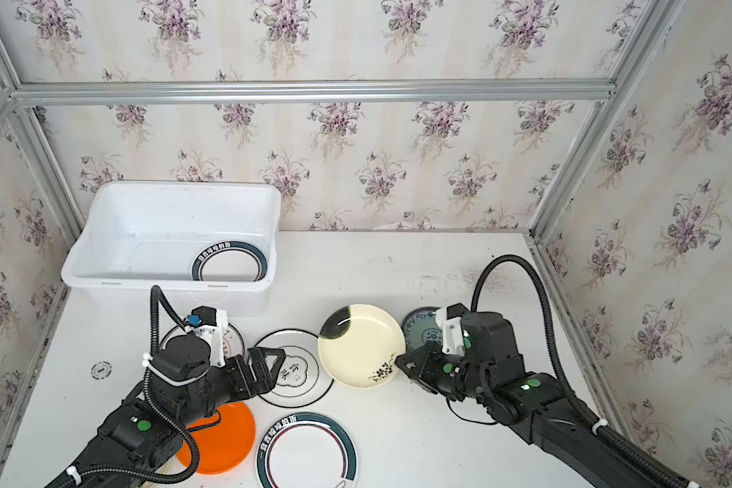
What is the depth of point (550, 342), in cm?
59.5
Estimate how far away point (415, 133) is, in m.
1.11
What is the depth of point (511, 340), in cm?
64.1
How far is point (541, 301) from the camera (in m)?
0.61
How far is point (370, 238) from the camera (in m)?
1.26
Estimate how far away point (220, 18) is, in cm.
92.7
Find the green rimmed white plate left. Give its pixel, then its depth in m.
(307, 463), 0.855 m
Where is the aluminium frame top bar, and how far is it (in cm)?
(25, 95), 95.3 cm
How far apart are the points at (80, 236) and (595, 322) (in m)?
1.14
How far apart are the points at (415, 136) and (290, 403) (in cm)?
65.9
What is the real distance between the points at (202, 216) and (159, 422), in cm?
69.5
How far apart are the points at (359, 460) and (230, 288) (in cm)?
39.3
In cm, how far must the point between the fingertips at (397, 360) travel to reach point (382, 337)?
4.6
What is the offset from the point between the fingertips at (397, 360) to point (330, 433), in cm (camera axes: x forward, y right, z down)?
5.0, -11.2, 14.2
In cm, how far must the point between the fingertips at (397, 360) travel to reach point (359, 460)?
19.1
